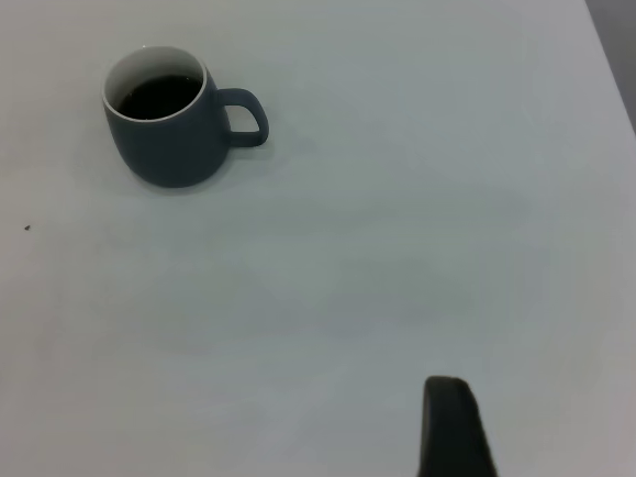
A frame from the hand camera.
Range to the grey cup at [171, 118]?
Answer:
approximately 52 cm
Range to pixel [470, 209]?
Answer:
approximately 56 cm
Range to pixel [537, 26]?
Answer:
approximately 67 cm
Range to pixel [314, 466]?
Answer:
approximately 46 cm
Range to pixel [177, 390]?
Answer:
approximately 49 cm
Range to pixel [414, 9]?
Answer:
approximately 69 cm
